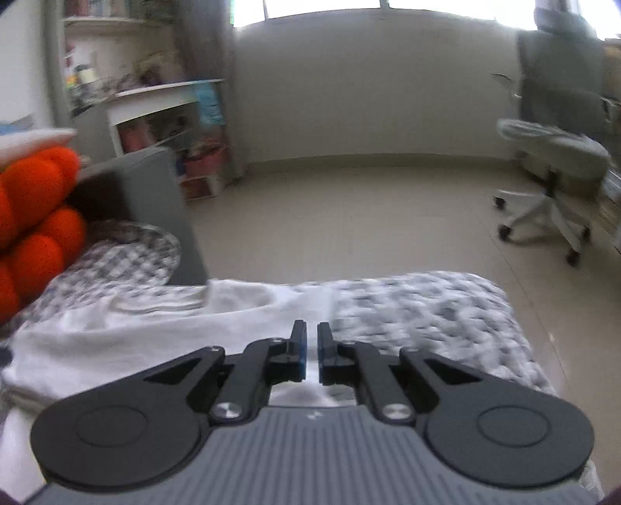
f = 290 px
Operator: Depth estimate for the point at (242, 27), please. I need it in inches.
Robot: The distance between the lens and the point at (242, 27) is 55 in.
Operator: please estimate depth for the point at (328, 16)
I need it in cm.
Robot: The point at (328, 16) has a depth from the camera of 133 cm.
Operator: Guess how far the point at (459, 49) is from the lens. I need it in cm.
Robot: In camera coordinates, the point at (459, 49) has a depth of 130 cm.
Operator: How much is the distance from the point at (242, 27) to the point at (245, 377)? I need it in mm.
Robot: The Euclidean distance from the point at (242, 27) to the point at (245, 377) measures 2088 mm.
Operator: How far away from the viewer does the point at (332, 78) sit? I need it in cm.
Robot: The distance between the lens and the point at (332, 78) is 156 cm.
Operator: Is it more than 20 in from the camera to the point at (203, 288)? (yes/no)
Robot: no
